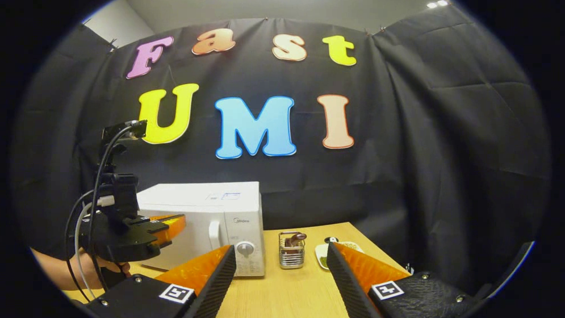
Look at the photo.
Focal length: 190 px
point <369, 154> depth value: 32.8 inches.
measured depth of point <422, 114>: 25.7 inches.
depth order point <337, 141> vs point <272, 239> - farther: Point <337, 141>.
